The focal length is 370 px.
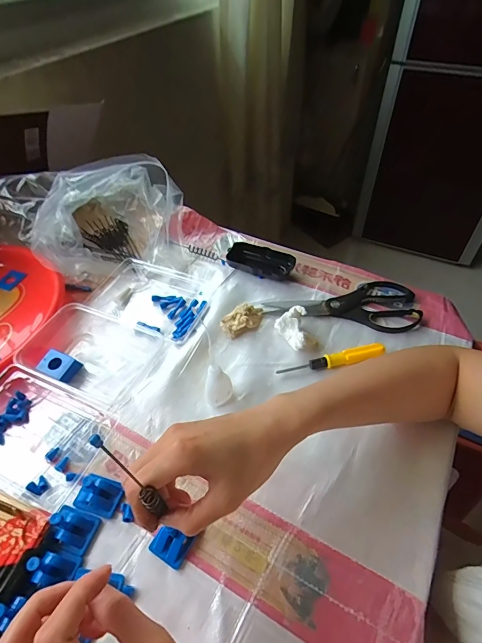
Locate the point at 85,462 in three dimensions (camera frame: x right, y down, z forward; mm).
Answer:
(-171, 155, 405)

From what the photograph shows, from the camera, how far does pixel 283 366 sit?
48.8 centimetres

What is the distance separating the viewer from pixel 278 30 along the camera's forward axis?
3.853 ft

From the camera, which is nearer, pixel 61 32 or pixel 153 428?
pixel 153 428

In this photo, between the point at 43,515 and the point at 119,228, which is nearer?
the point at 43,515

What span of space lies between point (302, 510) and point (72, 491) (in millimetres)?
240

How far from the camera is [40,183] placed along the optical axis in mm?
597

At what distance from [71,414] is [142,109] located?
4.506 ft

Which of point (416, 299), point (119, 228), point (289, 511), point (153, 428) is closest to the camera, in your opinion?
point (289, 511)

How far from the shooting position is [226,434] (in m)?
0.277

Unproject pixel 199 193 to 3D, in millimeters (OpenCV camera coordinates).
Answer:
(-195, -604, 1742)

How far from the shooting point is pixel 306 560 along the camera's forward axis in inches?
13.32

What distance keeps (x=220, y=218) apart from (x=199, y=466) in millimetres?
1688

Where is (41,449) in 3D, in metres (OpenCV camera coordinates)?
(-0.226, 0.145, 0.418)

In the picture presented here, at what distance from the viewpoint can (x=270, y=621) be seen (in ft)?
1.014

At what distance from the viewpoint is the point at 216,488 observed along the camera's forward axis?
0.880ft

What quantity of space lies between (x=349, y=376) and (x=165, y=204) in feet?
1.422

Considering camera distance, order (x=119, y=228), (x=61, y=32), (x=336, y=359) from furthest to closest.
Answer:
(x=61, y=32) → (x=119, y=228) → (x=336, y=359)

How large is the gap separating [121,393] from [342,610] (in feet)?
1.053

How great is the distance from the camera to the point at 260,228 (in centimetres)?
186.0

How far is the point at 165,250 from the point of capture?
63.9 centimetres

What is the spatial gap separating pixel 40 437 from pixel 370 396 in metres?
0.370
